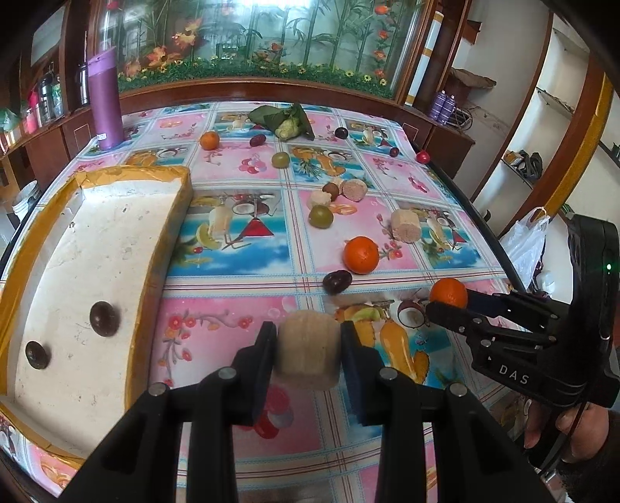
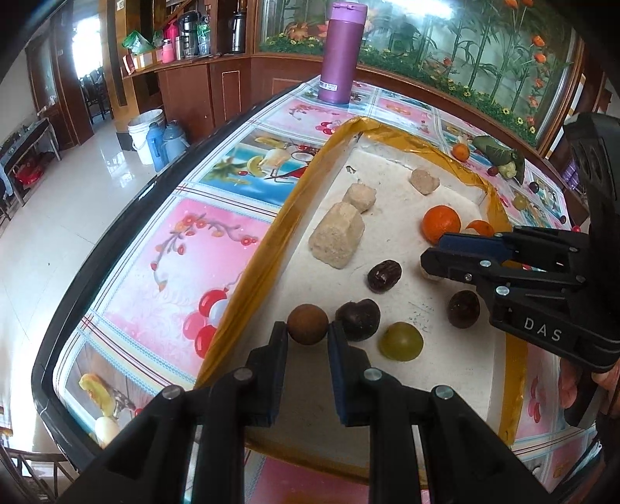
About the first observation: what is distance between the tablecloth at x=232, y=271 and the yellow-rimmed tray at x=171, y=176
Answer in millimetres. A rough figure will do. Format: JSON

{"answer_mm": 142}

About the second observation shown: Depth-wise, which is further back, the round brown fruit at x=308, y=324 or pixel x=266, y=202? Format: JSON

{"answer": "pixel x=266, y=202"}

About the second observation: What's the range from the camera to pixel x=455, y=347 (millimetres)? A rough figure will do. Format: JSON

{"answer_mm": 139}

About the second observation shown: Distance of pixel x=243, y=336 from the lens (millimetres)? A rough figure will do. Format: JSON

{"answer_mm": 115}

